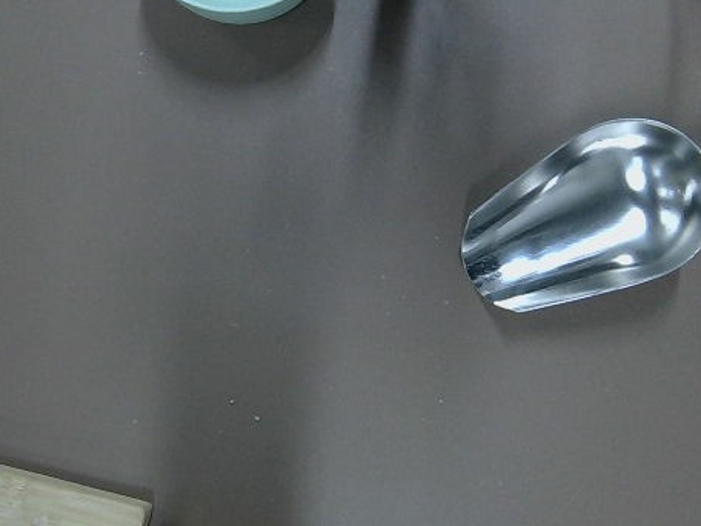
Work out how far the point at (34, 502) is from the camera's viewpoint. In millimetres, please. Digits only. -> 429
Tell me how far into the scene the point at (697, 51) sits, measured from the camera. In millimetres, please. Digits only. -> 483
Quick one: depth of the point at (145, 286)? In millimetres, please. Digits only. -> 464
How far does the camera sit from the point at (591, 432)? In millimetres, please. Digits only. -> 448
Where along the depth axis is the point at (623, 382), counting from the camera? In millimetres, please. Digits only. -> 453
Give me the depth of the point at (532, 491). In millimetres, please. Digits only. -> 444
